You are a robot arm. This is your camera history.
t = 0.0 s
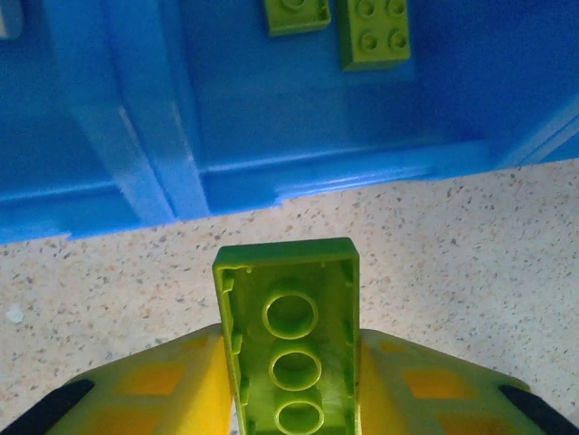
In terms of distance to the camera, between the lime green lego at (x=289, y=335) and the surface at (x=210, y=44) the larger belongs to the surface at (x=210, y=44).
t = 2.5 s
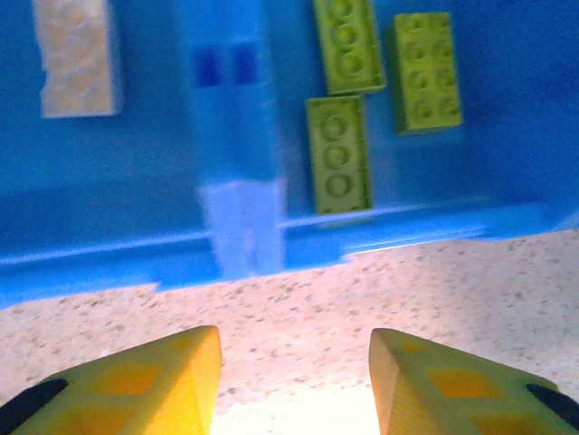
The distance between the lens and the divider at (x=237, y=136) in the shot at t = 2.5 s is 9.2cm.
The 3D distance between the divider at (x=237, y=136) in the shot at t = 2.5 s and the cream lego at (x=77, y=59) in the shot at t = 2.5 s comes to 13.0cm.
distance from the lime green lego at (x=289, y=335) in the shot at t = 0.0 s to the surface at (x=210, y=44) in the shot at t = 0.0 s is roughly 15.5cm
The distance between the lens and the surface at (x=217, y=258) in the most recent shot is 12.7cm.
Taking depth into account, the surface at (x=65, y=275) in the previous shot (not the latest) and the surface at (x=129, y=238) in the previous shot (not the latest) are 3.8cm apart.
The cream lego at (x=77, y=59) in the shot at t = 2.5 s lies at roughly 16.8cm from the camera.
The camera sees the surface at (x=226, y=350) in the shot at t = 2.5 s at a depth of 20.3cm.
